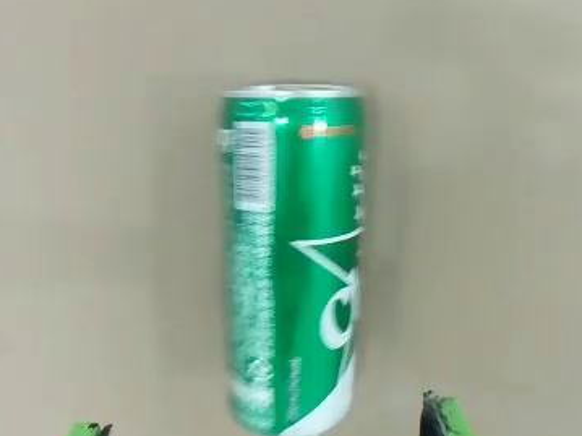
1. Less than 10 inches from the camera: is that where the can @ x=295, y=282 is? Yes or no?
yes
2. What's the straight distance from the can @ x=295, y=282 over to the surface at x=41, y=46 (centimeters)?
roughly 15.5 centimeters
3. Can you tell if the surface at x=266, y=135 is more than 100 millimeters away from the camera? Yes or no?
yes
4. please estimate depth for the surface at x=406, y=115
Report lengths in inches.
roughly 9.0 inches
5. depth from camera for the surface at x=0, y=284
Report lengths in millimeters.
roughly 270 millimeters
